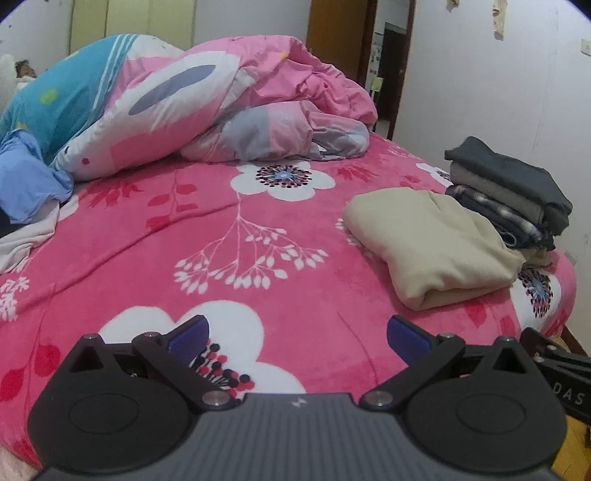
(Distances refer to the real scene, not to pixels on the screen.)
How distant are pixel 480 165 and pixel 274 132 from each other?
0.465m

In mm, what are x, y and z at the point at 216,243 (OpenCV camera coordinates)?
(-123, -16, 403)

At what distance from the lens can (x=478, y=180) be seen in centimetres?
43.1

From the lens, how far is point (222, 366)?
243 mm

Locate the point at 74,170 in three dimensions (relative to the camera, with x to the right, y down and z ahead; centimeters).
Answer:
(-52.1, -19.4, 46.5)

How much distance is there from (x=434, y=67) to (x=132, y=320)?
2.125 meters

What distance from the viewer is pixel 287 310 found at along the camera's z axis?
310mm

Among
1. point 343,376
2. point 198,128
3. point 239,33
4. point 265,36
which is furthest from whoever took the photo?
point 239,33

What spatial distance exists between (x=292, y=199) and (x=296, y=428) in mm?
504

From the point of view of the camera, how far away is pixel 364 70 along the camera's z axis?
228.9 centimetres

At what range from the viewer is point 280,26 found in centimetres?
188.7

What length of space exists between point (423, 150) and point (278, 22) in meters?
1.746

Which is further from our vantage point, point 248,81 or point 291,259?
point 248,81

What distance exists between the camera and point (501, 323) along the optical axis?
31.3cm

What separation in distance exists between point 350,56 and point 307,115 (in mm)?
2157

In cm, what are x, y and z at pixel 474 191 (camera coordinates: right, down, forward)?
(34.7, -12.2, 45.1)

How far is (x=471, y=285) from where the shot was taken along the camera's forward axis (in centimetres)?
30.8

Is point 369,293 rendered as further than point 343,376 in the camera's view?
Yes

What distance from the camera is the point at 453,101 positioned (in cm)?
136.9

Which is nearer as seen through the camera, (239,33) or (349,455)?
(349,455)

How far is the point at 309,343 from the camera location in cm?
27.6

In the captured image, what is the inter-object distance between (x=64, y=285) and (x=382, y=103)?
11.672 ft

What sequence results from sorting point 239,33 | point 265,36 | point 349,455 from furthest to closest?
1. point 239,33
2. point 265,36
3. point 349,455
